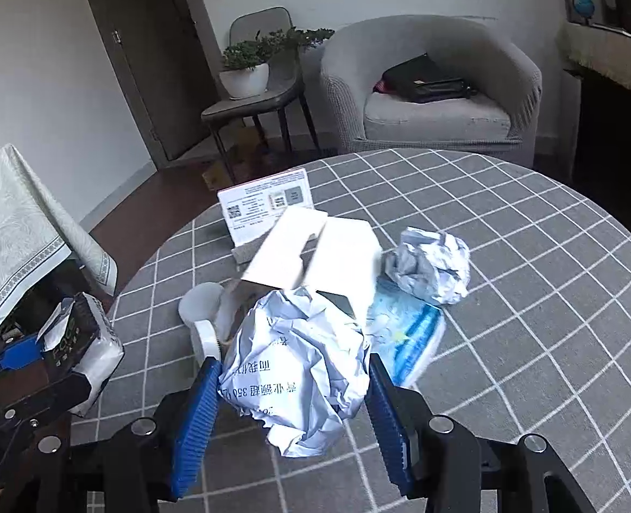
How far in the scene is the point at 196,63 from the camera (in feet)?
7.705

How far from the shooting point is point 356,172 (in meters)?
0.353

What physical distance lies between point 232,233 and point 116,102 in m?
2.272

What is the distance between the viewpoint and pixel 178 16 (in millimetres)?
2049

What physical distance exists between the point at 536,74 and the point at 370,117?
55.7 cm

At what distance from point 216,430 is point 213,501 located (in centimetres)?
4.2

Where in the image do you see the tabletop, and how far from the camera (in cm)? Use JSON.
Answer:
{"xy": [537, 343], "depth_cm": 15.9}

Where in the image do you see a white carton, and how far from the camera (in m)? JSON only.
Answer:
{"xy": [320, 251], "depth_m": 0.191}

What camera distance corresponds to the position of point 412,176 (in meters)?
0.328

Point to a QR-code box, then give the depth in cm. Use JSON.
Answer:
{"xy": [265, 207], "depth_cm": 27.7}

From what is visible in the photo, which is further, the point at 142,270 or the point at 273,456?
the point at 142,270

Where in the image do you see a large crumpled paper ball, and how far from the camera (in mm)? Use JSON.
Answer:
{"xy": [298, 370], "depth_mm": 100}

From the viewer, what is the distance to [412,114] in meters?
0.936

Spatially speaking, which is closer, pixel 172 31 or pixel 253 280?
pixel 253 280

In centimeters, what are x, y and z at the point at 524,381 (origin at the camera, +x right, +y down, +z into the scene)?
(11.4, 6.5, 14.5)

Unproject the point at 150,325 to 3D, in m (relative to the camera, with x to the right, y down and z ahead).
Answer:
(-0.129, 0.053, 0.236)

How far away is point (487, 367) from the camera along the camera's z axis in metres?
0.159

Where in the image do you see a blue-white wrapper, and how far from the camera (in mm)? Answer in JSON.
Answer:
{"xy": [407, 332], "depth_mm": 168}

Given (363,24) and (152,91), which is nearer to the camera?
(363,24)

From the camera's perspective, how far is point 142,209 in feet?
5.818

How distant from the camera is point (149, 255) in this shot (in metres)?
1.341

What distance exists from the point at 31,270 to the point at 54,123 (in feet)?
5.194

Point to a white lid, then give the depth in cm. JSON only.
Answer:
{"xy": [200, 302], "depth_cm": 22.9}
